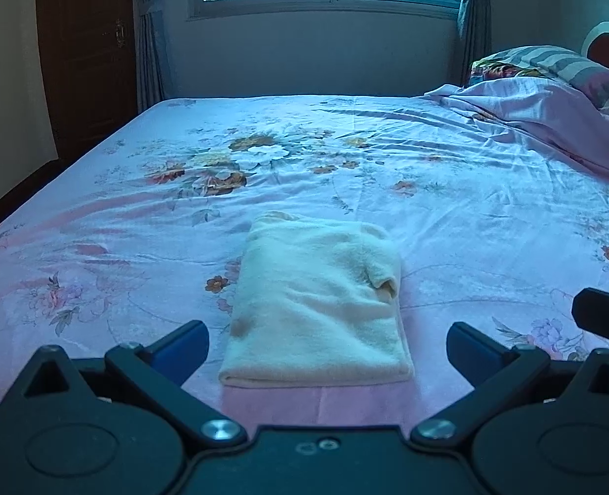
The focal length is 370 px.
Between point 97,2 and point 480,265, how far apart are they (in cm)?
258.4

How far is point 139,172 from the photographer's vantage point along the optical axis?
31.23 inches

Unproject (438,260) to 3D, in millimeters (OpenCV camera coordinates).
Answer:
(189, 18, 493)

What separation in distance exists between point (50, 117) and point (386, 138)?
8.511 ft

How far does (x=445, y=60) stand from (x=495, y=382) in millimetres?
2269

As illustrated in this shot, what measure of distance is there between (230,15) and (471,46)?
1428mm

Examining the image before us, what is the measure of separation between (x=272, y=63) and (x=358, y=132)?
1.273 meters

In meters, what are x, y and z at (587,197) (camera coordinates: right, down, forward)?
(0.649, -0.112, 0.653)

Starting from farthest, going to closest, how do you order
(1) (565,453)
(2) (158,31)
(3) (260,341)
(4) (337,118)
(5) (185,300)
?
(2) (158,31)
(4) (337,118)
(5) (185,300)
(3) (260,341)
(1) (565,453)

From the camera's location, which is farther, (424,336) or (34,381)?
(424,336)

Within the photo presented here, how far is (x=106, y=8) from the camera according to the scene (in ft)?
5.647

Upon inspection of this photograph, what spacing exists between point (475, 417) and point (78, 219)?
2.470ft

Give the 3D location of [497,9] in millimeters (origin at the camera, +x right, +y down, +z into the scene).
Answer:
(1119, -1417, 1604)

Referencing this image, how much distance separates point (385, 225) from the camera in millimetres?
573

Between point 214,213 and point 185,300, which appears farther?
point 214,213

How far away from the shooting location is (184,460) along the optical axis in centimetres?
5.3

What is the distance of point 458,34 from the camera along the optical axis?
176.8 centimetres

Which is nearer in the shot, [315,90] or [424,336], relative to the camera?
[424,336]

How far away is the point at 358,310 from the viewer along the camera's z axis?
38.4 cm

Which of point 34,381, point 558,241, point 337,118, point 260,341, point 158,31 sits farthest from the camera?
point 158,31

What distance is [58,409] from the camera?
0.191ft

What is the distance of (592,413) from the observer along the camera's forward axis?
0.051 m

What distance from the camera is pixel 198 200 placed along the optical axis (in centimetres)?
66.6
